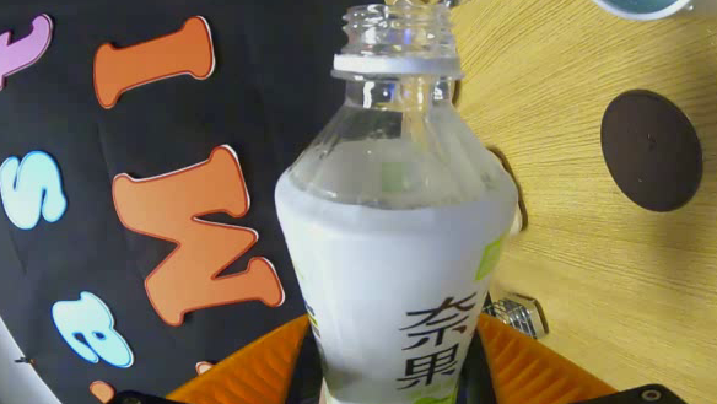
How far is the coaster seen at [651, 150] away from the bottle seen at [388, 268], in centimetres?
=> 27.7 centimeters
How far is the point at [129, 203] away from the point at [286, 219], in centimetres?
=> 80.6 centimeters
How far is the point at [537, 301] away from the point at [659, 114], in centimetres?
=> 38.8 centimeters
How far is the point at [163, 93] away from the point at [93, 302], in centimetres?
=> 57.9 centimeters
between the coaster seen at [651, 150] and the bottle seen at [388, 268] which is further from camera
=> the coaster
I'm checking: the point at [163, 93] further than 110 centimeters from the camera?
=> no
